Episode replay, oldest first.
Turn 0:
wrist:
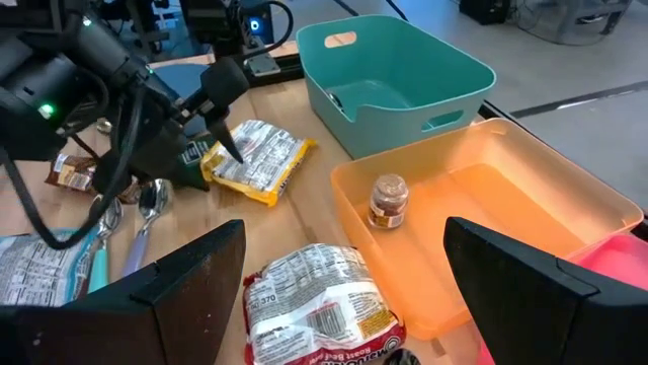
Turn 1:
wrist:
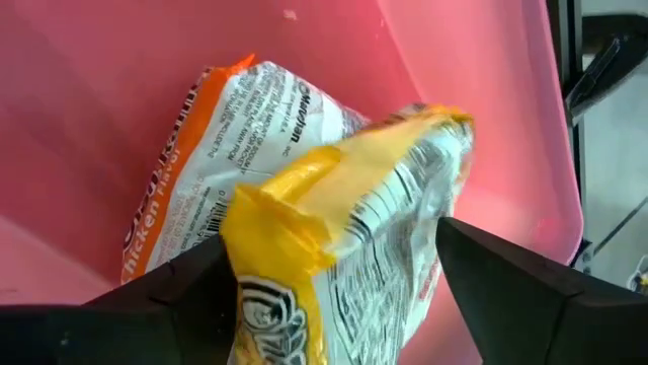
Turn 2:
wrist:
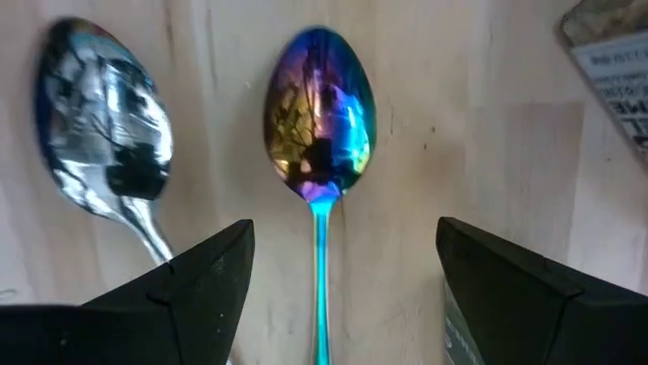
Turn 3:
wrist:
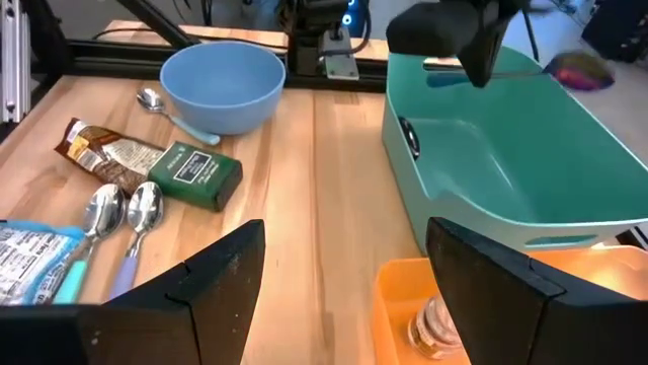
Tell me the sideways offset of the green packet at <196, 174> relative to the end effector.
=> left by 14.4 centimeters
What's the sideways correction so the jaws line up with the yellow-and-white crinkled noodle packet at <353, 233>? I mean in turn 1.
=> left by 0.3 centimeters
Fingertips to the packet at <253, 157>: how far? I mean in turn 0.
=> 32.8 centimeters
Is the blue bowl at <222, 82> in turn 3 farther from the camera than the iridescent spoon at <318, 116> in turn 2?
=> yes
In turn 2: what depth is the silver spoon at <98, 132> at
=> 10.0 centimeters
